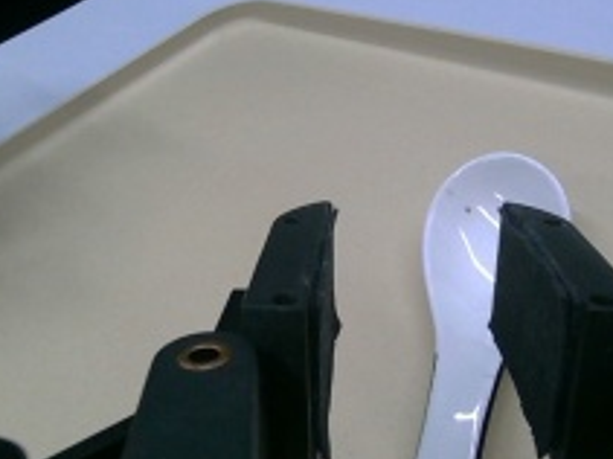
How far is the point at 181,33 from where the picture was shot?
385 millimetres

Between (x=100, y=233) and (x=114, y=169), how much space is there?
47mm

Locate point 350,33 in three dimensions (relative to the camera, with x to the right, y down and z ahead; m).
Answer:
(0.023, -0.103, 0.330)

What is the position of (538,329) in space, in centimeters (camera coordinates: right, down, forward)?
(3.0, 1.3, 7.9)

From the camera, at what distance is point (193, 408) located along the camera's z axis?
0.064 m

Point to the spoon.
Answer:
[466, 213]

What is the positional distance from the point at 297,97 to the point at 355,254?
0.382ft

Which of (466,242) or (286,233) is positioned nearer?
(286,233)

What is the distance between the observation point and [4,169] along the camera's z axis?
0.344m

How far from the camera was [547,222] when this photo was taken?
9.1cm

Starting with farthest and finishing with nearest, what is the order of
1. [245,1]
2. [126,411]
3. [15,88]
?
[15,88] > [245,1] > [126,411]

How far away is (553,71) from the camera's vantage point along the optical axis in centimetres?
24.7

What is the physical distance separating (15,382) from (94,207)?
0.090m

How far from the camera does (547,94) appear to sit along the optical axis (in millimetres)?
247

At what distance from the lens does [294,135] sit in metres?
0.283

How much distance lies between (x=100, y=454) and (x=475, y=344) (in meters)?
0.124

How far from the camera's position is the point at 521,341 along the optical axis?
0.281ft

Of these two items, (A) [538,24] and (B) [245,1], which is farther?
(B) [245,1]
